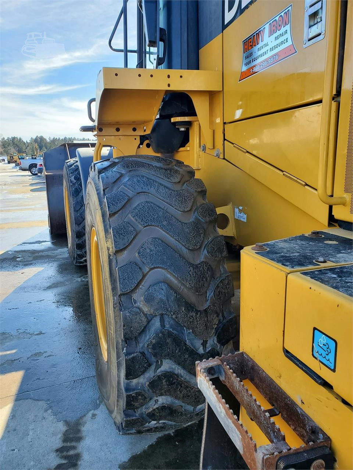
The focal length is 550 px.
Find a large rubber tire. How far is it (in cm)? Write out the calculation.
Location: (155, 289)
Edges: (149, 155), (161, 430)
Apparent size = √((161 - 149)² + (430 - 155)²) = 275 px
Real size ≈ 132.1 cm
Distance = focal length × real size / apparent size = 550 × 132.1 / 275 = 264.2 cm
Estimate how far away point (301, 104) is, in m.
2.540
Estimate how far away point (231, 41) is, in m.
3.094
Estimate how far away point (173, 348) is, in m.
2.545
